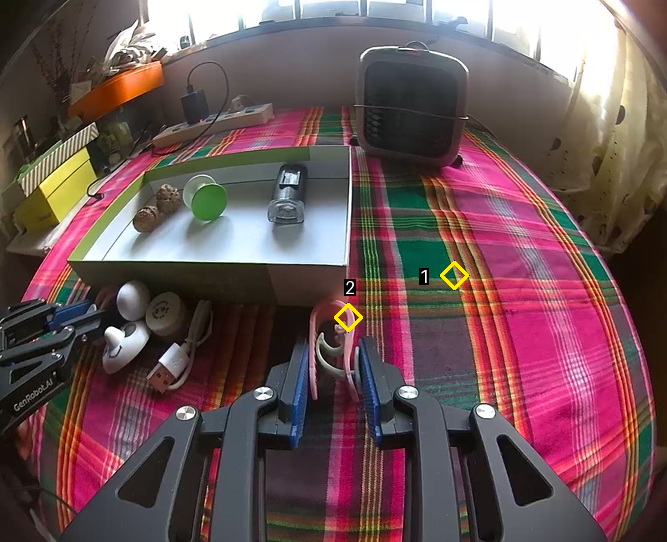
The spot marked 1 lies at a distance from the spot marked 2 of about 8.5 cm.
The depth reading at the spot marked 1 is 15.6 cm.
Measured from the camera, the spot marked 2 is 11.9 cm away.
